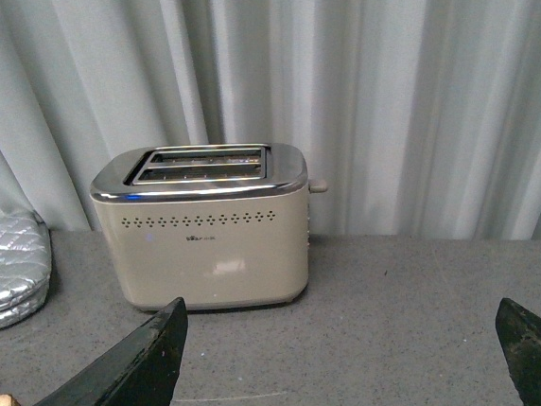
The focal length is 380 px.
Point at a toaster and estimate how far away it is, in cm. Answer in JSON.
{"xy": [203, 228], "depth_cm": 42.6}
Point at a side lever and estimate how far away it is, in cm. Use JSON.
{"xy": [318, 185], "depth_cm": 52.1}
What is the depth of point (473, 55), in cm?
53.9
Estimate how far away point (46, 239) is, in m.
0.621
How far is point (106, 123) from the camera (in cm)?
58.4
